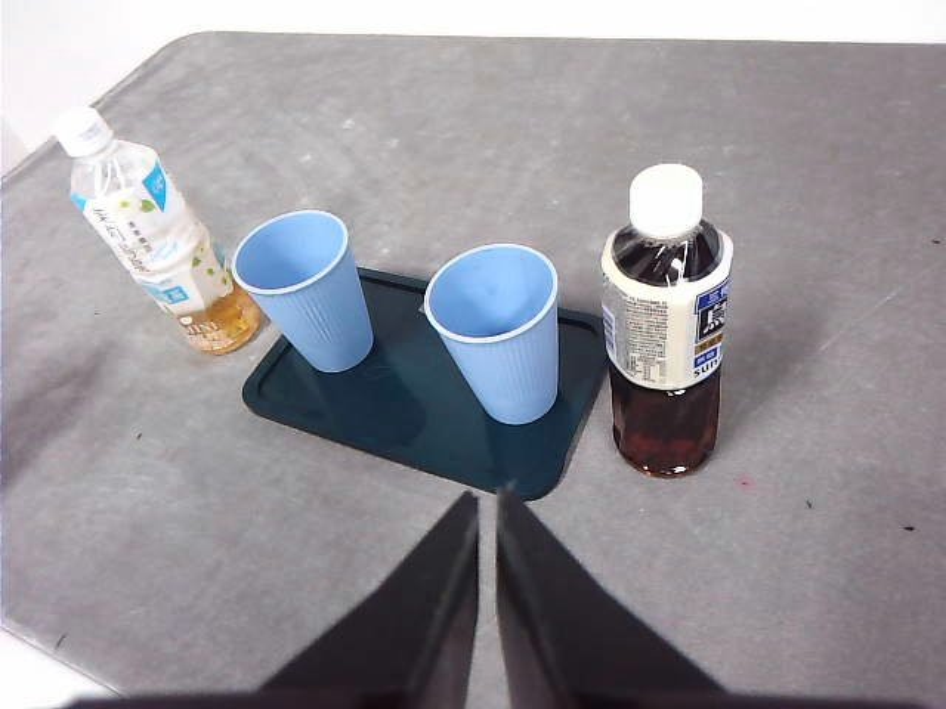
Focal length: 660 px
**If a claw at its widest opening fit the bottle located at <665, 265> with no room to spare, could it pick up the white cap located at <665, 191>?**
Yes

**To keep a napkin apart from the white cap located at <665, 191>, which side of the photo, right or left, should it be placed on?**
Left

